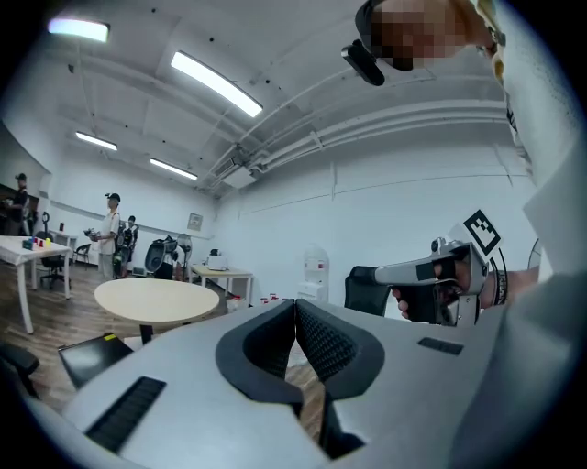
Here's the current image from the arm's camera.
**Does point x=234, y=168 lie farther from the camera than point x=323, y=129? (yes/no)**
yes

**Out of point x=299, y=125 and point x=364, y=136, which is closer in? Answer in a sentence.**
From the camera's viewpoint, the closer of point x=299, y=125 and point x=364, y=136 is point x=364, y=136.

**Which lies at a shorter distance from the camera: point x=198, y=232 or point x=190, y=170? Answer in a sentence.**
Out of point x=198, y=232 and point x=190, y=170, closest to the camera is point x=190, y=170.

